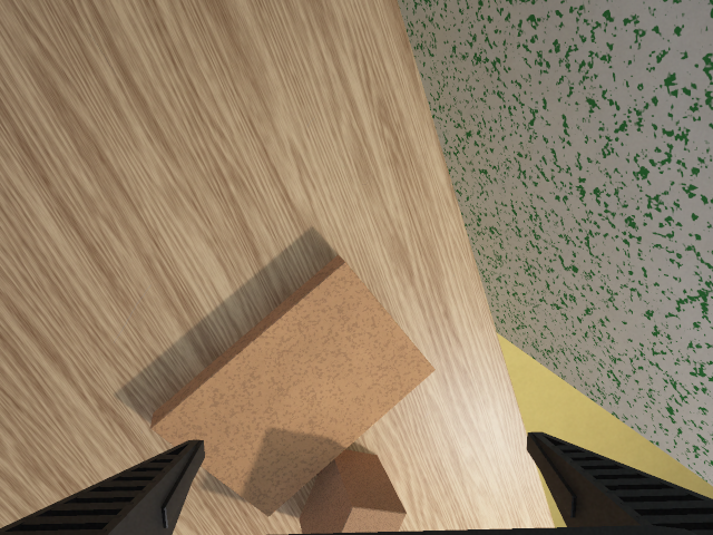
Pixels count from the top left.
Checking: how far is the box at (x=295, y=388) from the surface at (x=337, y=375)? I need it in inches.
Around 1.6 inches, point to point.
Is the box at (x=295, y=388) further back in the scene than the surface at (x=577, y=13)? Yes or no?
No.
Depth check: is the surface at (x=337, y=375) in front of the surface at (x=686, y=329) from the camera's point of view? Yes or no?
Yes.
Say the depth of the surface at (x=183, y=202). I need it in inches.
Its depth is about 14.8 inches.
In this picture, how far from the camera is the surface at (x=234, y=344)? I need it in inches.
16.4 inches from the camera.
